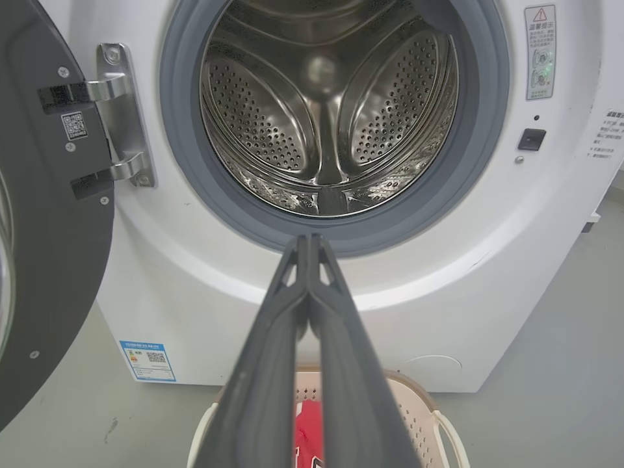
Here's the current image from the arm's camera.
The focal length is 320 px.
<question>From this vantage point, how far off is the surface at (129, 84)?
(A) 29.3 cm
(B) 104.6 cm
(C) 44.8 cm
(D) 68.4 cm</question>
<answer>A</answer>
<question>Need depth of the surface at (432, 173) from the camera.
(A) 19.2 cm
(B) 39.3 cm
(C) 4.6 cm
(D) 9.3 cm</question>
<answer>B</answer>
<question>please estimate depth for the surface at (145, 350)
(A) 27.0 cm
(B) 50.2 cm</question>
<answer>B</answer>
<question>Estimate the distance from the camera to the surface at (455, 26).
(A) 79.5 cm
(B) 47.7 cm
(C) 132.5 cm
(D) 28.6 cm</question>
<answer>D</answer>
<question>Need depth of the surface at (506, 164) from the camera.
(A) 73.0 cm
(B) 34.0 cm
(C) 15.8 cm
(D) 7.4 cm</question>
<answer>B</answer>
